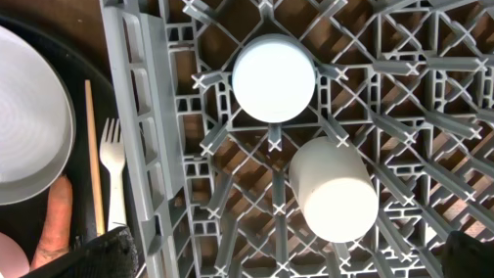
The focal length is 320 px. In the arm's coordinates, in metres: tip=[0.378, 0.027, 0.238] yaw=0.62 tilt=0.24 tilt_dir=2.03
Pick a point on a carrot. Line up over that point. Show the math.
Carrot: at (54, 246)
Going straight down, the gripper lands at: (278, 135)
Gap right in the image ≈ -0.237 m
Gap up in the image ≈ -0.133 m
Image right, in the arm's axes = (cos(yaw), sin(yaw)) = (cos(0.62), sin(0.62)) = (0.814, 0.581)
Image up, in the arm's axes = (-sin(yaw), cos(yaw)) = (-0.581, 0.814)
Move = gap right * image right + gap up * image up = -0.237 * (0.814, 0.581) + (-0.133) * (-0.581, 0.814) = (-0.116, -0.246) m
Target = tip + move = (0.378, 0.027) + (-0.116, -0.246) = (0.262, -0.219) m
Distance to move = sqrt((-0.116)^2 + (-0.246)^2) = 0.272 m
Lined up before moving (within 0.02 m)? 0.272 >= 0.02, so no
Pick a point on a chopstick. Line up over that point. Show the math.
Chopstick: at (95, 172)
Going straight down, the gripper lands at: (278, 135)
Gap right in the image ≈ -0.192 m
Gap up in the image ≈ -0.058 m
Image right, in the arm's axes = (cos(yaw), sin(yaw)) = (cos(0.62), sin(0.62)) = (0.814, 0.581)
Image up, in the arm's axes = (-sin(yaw), cos(yaw)) = (-0.581, 0.814)
Move = gap right * image right + gap up * image up = -0.192 * (0.814, 0.581) + (-0.058) * (-0.581, 0.814) = (-0.123, -0.159) m
Target = tip + move = (0.378, 0.027) + (-0.123, -0.159) = (0.255, -0.132) m
Distance to move = sqrt((-0.123)^2 + (-0.159)^2) = 0.201 m
Lined up before moving (within 0.02 m)? 0.201 >= 0.02, so no
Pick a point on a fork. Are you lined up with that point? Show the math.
Fork: at (112, 146)
Going straight down, the gripper lands at: (278, 135)
Gap right in the image ≈ -0.168 m
Gap up in the image ≈ -0.027 m
Image right, in the arm's axes = (cos(yaw), sin(yaw)) = (cos(0.62), sin(0.62)) = (0.814, 0.581)
Image up, in the arm's axes = (-sin(yaw), cos(yaw)) = (-0.581, 0.814)
Move = gap right * image right + gap up * image up = -0.168 * (0.814, 0.581) + (-0.027) * (-0.581, 0.814) = (-0.121, -0.120) m
Target = tip + move = (0.378, 0.027) + (-0.121, -0.120) = (0.257, -0.093) m
Distance to move = sqrt((-0.121)^2 + (-0.120)^2) = 0.170 m
Lined up (within 0.02 m)? 0.170 >= 0.02, so no
